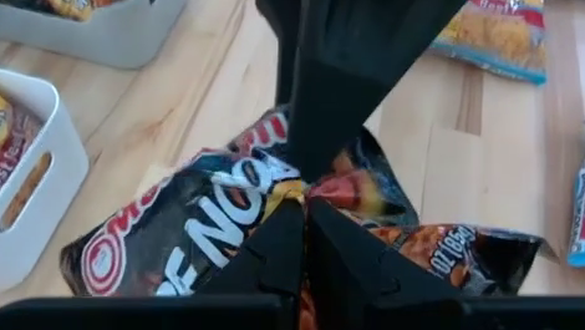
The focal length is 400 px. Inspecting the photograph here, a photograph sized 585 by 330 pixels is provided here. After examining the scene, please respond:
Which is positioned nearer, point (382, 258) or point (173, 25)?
point (382, 258)

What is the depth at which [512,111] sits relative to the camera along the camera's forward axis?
0.381 metres

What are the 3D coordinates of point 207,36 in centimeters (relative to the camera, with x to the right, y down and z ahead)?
(-8.7, -13.1, 40.0)

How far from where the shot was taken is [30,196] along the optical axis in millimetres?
257

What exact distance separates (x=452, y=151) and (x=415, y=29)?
26.0 centimetres

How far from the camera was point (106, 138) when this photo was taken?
0.337m

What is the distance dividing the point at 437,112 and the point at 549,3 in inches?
8.63

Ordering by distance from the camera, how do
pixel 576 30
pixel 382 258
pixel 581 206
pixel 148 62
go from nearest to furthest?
pixel 382 258
pixel 581 206
pixel 148 62
pixel 576 30

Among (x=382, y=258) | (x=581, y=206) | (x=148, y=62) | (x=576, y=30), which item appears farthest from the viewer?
(x=576, y=30)

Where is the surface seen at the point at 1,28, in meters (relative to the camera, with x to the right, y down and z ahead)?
(-0.277, -0.130, 0.357)

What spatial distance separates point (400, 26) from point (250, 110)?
0.829ft

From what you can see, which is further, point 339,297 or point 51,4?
point 51,4

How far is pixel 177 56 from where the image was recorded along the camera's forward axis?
15.13 inches

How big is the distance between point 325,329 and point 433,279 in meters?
0.031

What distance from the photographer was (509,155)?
1.173 feet

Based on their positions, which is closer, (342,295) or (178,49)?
(342,295)

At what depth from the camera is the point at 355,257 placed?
7.2 cm

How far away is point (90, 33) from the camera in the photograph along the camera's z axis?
12.89 inches

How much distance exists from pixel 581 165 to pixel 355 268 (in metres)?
0.372

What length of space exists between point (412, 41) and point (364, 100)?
0.071 ft

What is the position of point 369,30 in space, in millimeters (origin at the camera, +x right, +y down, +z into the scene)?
(22, -40, 119)

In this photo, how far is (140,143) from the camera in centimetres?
33.7

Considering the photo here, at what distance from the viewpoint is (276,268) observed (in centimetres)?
6.7
